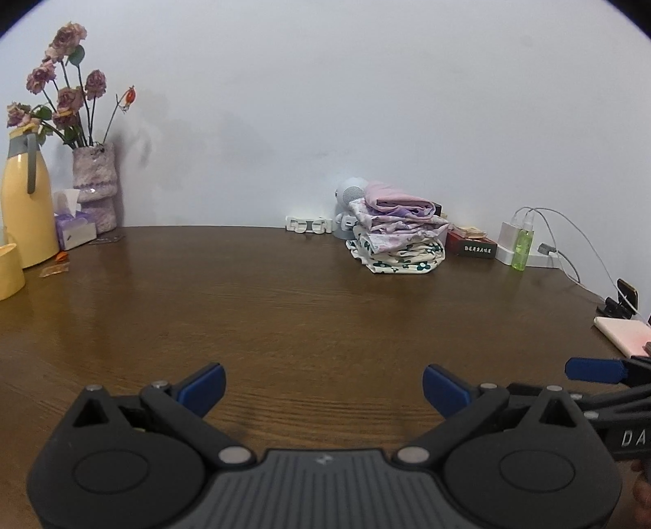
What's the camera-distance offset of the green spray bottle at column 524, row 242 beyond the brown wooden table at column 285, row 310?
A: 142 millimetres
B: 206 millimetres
B
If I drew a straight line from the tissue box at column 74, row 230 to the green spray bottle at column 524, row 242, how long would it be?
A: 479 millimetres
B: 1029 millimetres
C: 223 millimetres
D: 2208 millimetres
B
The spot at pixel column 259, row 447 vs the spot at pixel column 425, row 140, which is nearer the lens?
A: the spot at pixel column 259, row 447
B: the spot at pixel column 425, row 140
A
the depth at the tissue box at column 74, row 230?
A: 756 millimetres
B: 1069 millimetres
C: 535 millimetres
C
